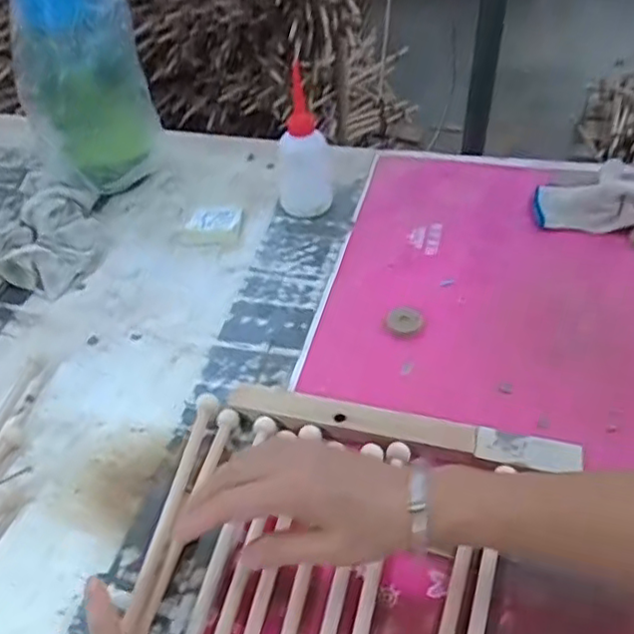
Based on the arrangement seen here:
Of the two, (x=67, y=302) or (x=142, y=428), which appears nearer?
(x=142, y=428)

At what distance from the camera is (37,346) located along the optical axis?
642 millimetres

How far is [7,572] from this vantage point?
48.6 centimetres

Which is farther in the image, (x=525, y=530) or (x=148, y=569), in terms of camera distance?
(x=148, y=569)

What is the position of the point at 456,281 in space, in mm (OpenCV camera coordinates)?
(144, -37, 674)

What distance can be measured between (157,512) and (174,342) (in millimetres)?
188

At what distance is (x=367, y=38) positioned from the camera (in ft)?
6.328

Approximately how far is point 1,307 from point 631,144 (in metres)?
1.450

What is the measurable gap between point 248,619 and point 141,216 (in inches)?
20.43

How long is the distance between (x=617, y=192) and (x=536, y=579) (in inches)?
17.10

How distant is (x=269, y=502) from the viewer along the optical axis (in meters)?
0.397

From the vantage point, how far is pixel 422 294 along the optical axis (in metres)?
0.663

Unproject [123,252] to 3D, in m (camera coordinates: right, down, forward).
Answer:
(-0.224, -0.074, 0.751)

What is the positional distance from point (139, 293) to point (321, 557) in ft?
1.321

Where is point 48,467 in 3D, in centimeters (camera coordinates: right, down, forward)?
(-22.6, 12.6, 54.6)

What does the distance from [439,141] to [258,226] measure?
1476 mm

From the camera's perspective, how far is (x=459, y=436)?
0.525m

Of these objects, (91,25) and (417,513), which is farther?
(91,25)

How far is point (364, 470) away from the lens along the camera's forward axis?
0.403 meters

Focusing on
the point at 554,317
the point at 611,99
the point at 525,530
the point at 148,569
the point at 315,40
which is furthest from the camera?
the point at 611,99

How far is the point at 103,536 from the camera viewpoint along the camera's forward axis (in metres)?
0.500

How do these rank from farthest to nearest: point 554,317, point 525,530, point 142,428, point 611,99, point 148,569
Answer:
point 611,99 → point 554,317 → point 142,428 → point 148,569 → point 525,530

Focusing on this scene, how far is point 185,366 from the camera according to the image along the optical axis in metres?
0.624
